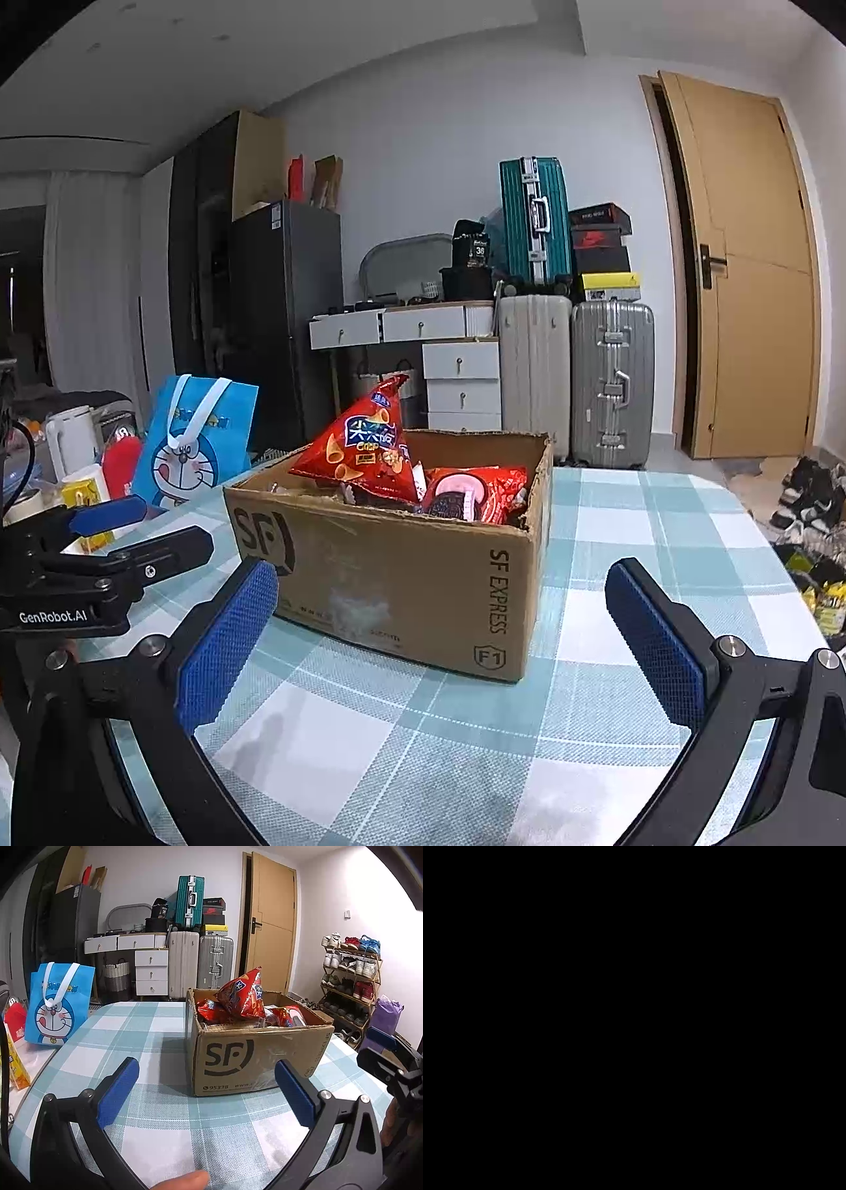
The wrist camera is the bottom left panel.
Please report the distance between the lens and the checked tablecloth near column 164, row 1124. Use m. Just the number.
0.159
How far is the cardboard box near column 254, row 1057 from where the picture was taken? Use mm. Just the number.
180
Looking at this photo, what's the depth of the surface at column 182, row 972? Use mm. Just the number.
1702
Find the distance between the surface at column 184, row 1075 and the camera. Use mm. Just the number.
246
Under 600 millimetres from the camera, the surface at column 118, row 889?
no
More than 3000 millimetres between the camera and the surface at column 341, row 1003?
no
